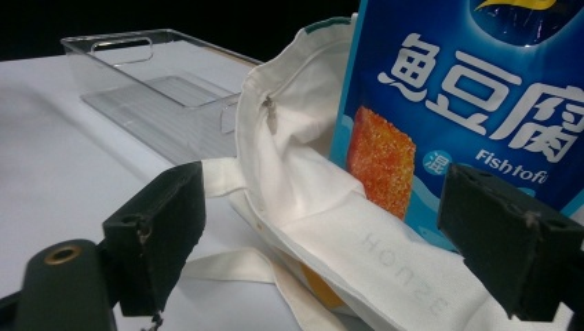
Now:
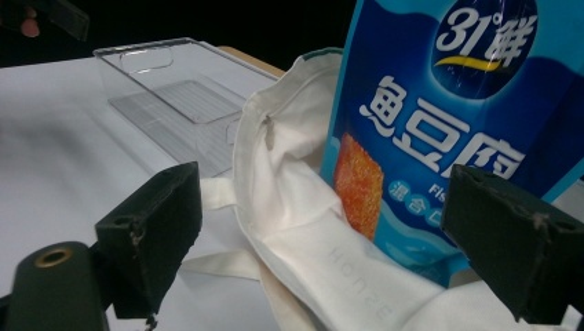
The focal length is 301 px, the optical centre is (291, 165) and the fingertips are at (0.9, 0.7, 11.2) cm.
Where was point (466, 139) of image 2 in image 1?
[518, 94]
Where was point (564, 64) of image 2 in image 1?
out of view
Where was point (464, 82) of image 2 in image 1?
[512, 25]
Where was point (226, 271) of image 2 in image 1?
[232, 274]
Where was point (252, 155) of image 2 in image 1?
[255, 138]
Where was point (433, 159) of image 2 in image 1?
[476, 121]
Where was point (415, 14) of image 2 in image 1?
out of view
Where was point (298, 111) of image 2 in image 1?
[300, 91]
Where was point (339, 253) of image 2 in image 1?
[374, 239]
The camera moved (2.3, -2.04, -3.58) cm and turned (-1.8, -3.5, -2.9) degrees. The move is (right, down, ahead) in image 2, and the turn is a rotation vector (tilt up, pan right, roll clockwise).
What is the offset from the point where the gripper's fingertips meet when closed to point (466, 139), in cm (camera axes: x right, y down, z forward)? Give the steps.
Match in image 1: (518, 94)
Lens distortion: small
With the camera's turn undone = (518, 94) rotated by (1.8, 3.5, 2.9) degrees = (554, 93)
Disparity in x = 554 - 466 = 88 px
Pixels from centre = 554 - 291 = 263 px
Depth = (focal length · move right - pixels from centre · move ahead) / disparity = (301 · 2.3 - 263 · (-3.58)) / 88 = (692.3 - (-941.54)) / 88 = 1633.84 / 88 = 18.6 cm
Right of the camera = (x - centre x) · depth / focal length = (466 - 291) · 18.6 / 301 = 10.8 cm
Down from the camera = (y - centre y) · depth / focal length = (139 - 165) · 18.6 / 301 = -1.6 cm
From the fingertips = (right, down, depth) - fingertips = (10.8, -1.6, 18.6) - (0.9, 0.7, 11.2) = (9.9, -2.3, 7.4) cm
Between the fingers? no
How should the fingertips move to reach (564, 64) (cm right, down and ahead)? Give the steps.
Match in image 1: out of view, so can't triangulate
Depth by eye ≈ 13.9 cm
Right of the camera = (x - centre x) · depth / focal length = (564 - 291) · 13.9 / 301 = 12.6 cm
Down from the camera = (y - centre y) · depth / focal length = (64 - 165) · 13.9 / 301 = -4.7 cm
From the fingertips = (right, down, depth) - fingertips = (12.6, -4.7, 13.9) - (0.9, 0.7, 11.2) = (11.7, -5.4, 2.7) cm
Between the fingers? no
